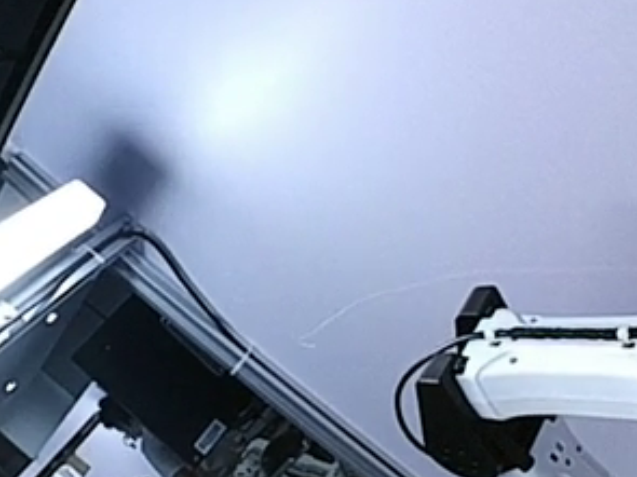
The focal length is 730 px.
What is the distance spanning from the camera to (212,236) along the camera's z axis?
2.768 feet

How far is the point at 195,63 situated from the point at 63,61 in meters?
0.177

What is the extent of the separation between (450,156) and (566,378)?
0.340m

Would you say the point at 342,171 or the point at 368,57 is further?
the point at 342,171

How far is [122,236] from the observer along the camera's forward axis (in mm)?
871

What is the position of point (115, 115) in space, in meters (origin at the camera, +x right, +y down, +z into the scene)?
(-0.235, -0.144, 0.822)

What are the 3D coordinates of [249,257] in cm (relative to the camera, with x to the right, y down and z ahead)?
(-7.9, 2.2, 83.8)

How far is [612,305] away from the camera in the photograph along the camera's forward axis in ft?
2.357

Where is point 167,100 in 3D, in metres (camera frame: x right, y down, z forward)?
(-0.167, -0.154, 0.795)

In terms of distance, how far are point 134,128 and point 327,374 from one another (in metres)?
0.366

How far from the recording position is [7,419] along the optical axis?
110.96 inches

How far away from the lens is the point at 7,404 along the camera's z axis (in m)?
2.816

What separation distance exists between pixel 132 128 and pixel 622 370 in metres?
0.616

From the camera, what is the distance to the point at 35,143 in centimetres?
88.1

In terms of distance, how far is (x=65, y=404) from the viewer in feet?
9.094

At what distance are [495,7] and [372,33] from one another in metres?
0.123

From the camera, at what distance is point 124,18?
2.535ft

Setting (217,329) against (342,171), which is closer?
(342,171)

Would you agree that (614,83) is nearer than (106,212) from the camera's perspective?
Yes

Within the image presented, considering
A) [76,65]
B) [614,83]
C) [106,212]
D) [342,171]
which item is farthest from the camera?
[106,212]

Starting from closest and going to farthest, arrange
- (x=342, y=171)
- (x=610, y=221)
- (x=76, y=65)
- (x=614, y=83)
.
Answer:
1. (x=614, y=83)
2. (x=610, y=221)
3. (x=342, y=171)
4. (x=76, y=65)

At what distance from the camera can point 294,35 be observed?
28.39 inches

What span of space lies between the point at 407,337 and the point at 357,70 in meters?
0.297
